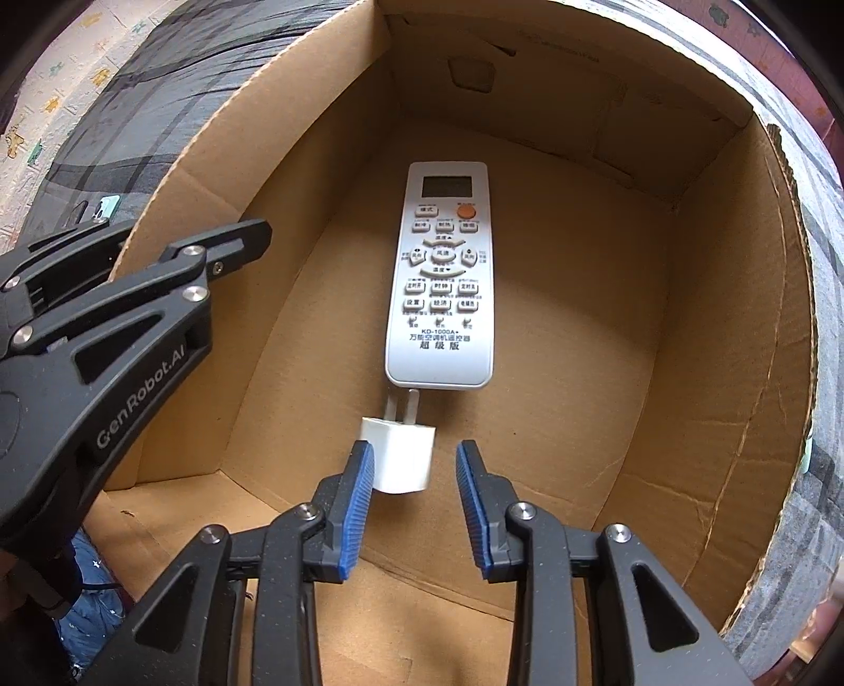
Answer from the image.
Input: in this photo, which way does the brown cardboard box near x=649, y=396 have to slide to end up at the white rectangular remote control: right or left?
Output: Left.
Input: if the fingers only open to 1 in, is the white rectangular remote control too wide for them?
Output: Yep.
